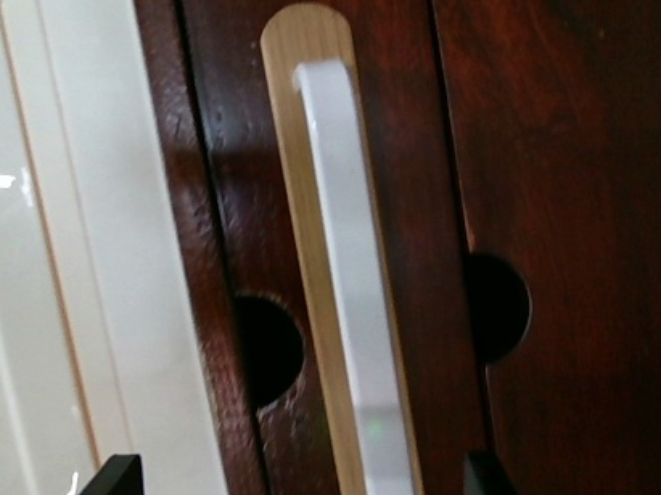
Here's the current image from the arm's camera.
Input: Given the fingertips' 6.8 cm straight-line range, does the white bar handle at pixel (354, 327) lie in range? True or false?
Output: true
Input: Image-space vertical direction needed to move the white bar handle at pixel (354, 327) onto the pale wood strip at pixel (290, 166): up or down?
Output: up
